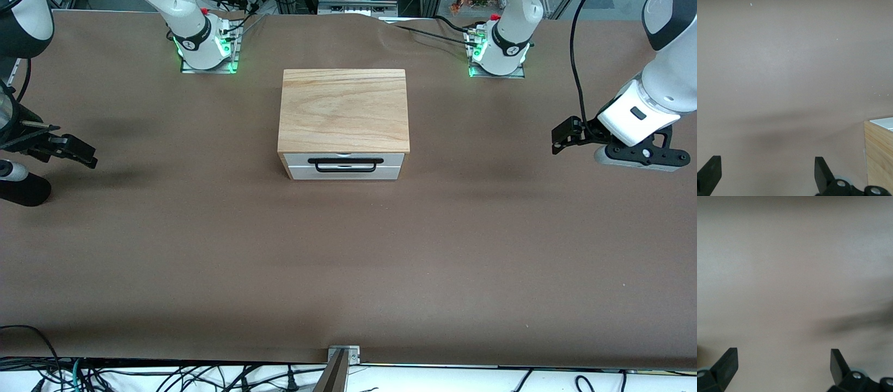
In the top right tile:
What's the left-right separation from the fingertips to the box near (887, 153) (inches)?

That's 12.8 in to the right.

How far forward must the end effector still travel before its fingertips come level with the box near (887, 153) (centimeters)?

Around 28.2 cm forward.

